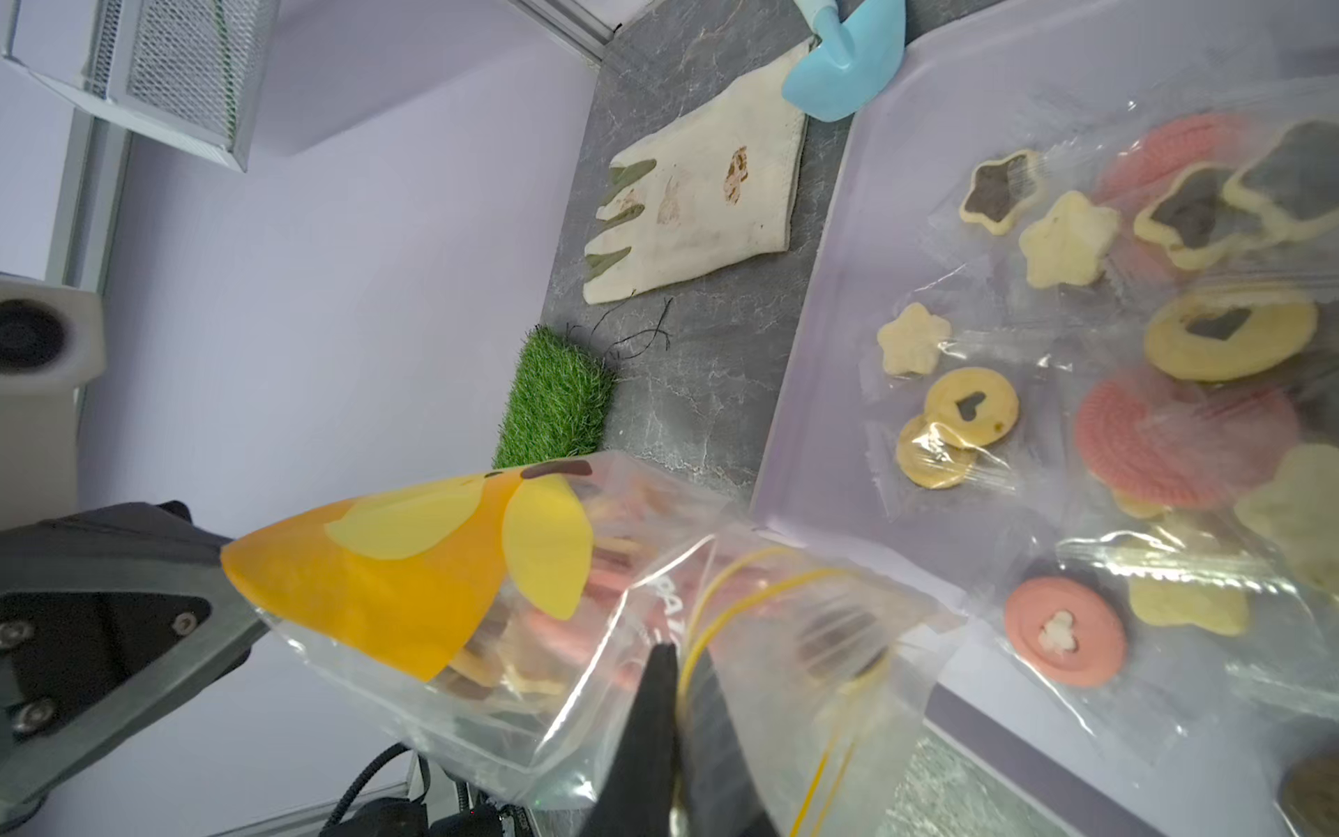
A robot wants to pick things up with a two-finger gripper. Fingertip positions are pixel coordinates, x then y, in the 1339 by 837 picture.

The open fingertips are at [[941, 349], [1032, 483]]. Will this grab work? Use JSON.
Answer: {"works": true}

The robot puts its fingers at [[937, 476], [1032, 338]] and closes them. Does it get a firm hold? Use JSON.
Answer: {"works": false, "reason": "finger_hits_object"}

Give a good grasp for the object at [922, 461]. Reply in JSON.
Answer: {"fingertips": [[909, 391], [1028, 462]]}

